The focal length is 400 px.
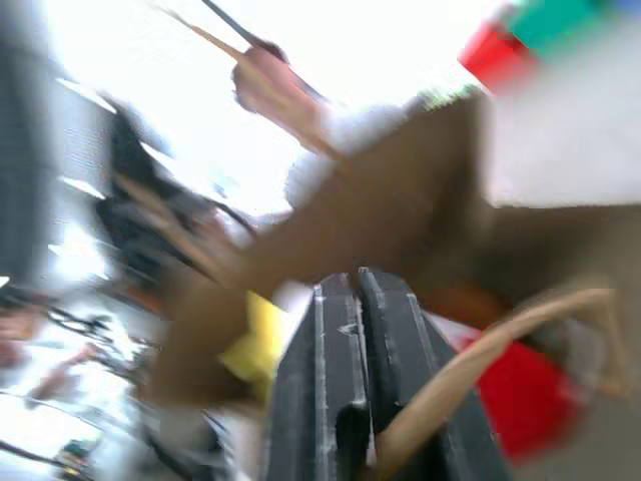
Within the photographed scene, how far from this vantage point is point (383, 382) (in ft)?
0.20

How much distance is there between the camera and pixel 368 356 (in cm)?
6.9

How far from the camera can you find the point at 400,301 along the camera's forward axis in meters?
0.07

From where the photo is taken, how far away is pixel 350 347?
64mm

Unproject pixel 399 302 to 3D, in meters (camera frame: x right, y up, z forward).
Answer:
(0.015, -0.011, 0.072)

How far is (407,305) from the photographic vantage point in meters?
0.07

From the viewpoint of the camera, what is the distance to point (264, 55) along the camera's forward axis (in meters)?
0.89

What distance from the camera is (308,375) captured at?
6.1cm

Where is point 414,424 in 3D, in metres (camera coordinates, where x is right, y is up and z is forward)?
(0.013, -0.025, 0.053)

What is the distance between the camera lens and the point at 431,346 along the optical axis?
64 millimetres

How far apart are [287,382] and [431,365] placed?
2.2cm

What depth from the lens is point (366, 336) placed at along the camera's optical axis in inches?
2.78

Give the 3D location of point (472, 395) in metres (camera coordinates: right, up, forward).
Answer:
(0.022, -0.022, 0.055)
